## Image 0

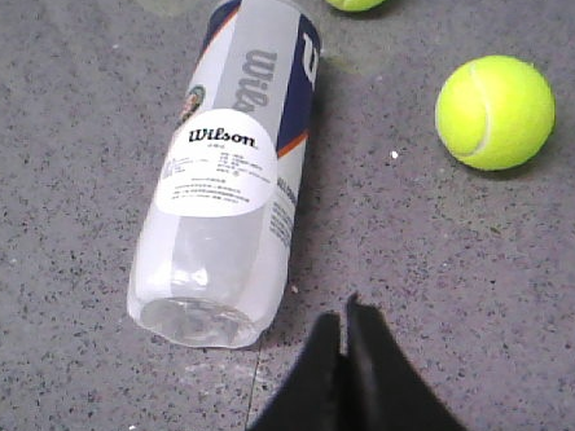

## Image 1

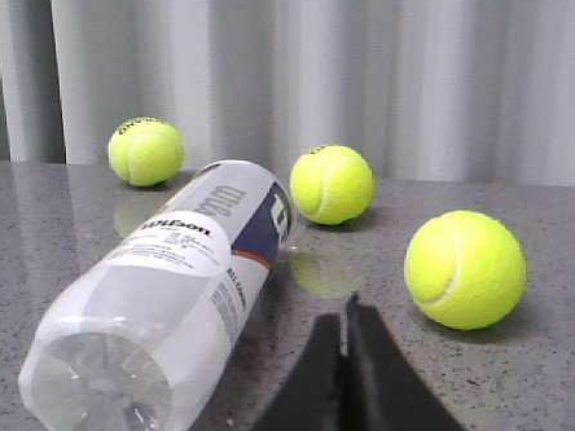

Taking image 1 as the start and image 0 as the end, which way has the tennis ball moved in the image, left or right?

right

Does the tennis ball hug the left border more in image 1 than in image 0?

yes

